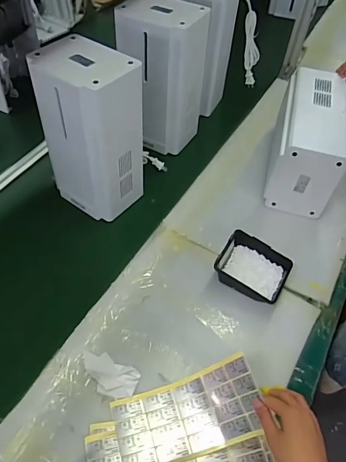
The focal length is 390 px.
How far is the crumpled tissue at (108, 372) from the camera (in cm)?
69.6
